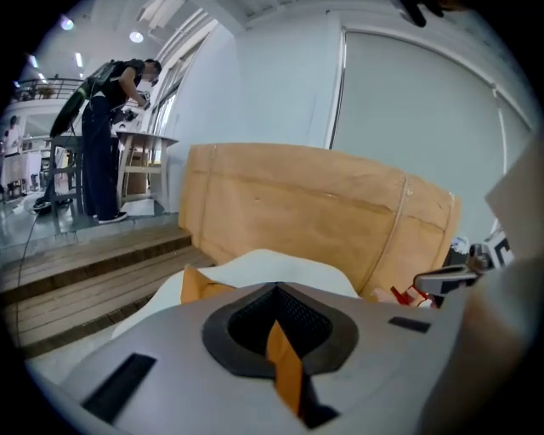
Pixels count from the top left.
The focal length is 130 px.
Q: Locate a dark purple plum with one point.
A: No dark purple plum in view
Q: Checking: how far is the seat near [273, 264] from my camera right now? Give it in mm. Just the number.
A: 400
